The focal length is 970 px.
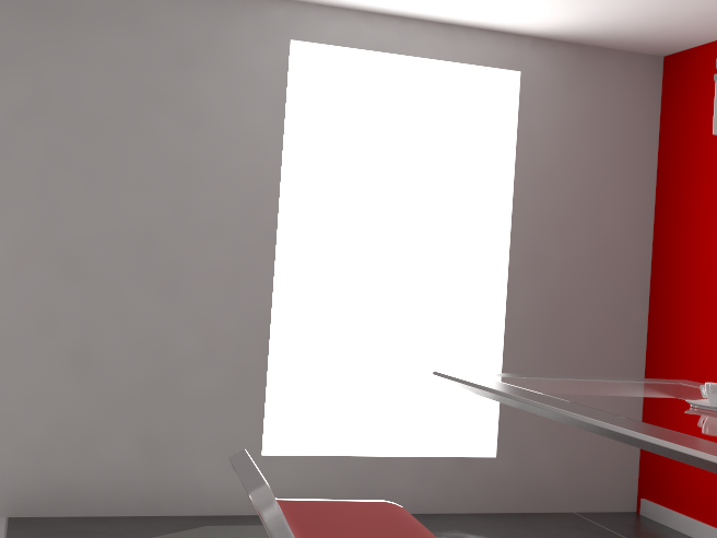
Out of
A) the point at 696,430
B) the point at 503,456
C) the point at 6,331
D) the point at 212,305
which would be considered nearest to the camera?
the point at 696,430

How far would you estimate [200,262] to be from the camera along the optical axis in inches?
187

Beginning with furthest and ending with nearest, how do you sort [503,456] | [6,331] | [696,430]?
[503,456] > [6,331] > [696,430]

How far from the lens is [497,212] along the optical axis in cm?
545

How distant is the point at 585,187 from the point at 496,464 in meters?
1.60

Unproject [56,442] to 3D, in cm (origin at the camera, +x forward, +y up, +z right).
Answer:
(456, -82, -143)

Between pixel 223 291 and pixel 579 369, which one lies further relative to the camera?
pixel 579 369

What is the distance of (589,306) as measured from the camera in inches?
215

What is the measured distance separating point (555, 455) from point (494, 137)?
1.81 meters

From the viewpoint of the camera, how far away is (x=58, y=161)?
4.53m

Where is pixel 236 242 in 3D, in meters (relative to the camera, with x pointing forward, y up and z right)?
(4.81, 0.13, -0.61)

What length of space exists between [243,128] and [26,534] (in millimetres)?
2140

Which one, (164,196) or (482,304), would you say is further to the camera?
(482,304)

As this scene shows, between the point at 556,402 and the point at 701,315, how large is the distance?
11.0 ft

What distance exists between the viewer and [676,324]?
17.5 ft

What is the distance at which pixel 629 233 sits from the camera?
5.53m

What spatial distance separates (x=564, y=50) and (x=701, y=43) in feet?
2.34

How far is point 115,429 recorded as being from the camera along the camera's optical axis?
4642 mm

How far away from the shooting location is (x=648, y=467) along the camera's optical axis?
550 cm

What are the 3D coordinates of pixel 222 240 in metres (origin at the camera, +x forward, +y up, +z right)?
(4.79, 0.14, -0.68)

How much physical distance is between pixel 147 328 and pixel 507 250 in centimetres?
198

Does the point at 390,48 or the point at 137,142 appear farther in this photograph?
the point at 390,48

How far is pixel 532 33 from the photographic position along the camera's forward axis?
525 cm
